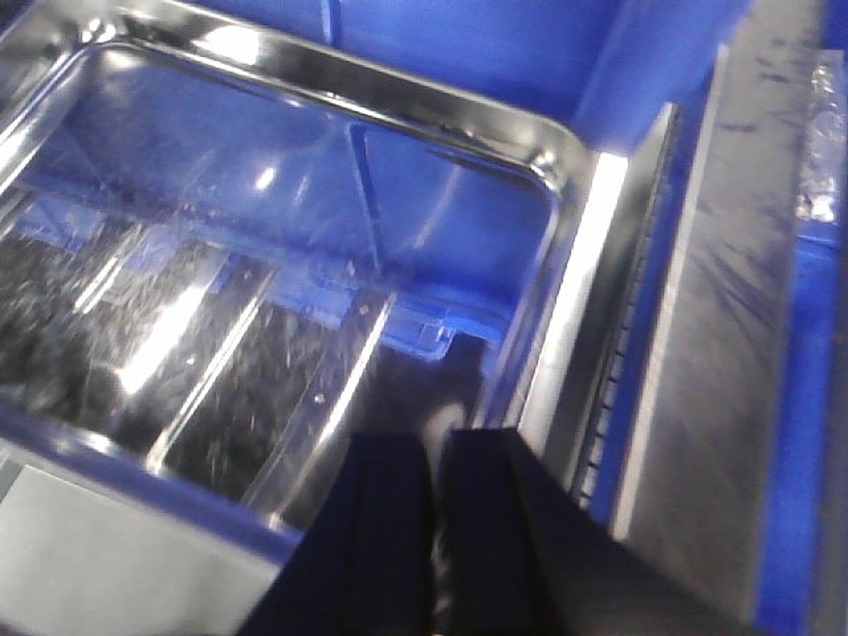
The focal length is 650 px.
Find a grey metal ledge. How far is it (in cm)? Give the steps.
Location: (702, 345)
Opposite edges: (662, 292), (786, 310)
Size in pixels = sqrt((786 - 662)**2 + (310 - 292)**2) = 125 px
Actual size ~ 4.2 cm
Distance = focal length * actual size / size in pixels = 650 * 4.2 / 125 = 21.8 cm
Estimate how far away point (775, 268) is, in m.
0.23
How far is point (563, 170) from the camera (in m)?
0.28
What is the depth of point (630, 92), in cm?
25.0
